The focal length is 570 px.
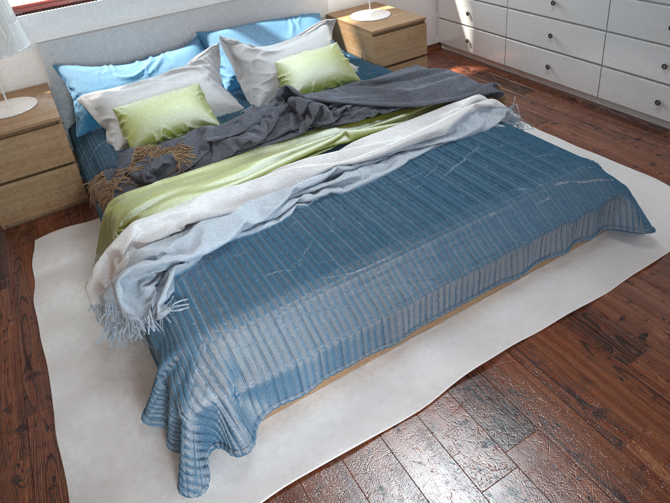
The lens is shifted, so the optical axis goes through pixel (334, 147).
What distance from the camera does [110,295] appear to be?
1924 mm

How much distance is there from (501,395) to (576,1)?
2.49 m

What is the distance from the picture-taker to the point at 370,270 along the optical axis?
1.95 metres

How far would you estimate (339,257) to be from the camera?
6.59ft

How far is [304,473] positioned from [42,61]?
271 centimetres

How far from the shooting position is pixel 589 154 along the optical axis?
3.00 metres

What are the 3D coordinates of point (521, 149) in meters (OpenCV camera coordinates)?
(0.83, 0.01, 2.55)

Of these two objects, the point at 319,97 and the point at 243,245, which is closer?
the point at 243,245

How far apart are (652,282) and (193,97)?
89.4 inches

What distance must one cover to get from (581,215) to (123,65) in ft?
8.38

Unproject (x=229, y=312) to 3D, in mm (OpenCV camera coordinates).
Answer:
(-337, 526, 1821)

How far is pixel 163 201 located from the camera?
2.27m

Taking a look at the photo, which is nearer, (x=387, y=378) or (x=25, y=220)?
(x=387, y=378)

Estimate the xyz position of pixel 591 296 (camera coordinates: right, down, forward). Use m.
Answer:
(0.95, 0.55, 2.13)

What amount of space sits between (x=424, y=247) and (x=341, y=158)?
0.66 meters

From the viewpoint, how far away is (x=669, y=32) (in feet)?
9.80

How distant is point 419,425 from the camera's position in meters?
1.74

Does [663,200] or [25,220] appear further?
[25,220]

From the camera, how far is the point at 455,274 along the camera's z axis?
201 cm

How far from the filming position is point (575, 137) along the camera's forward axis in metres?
3.21

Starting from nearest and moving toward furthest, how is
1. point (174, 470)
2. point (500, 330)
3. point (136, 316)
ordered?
point (174, 470) < point (136, 316) < point (500, 330)

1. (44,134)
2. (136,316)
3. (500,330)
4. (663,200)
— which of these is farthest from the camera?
(44,134)

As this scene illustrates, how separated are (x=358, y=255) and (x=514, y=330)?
612 millimetres
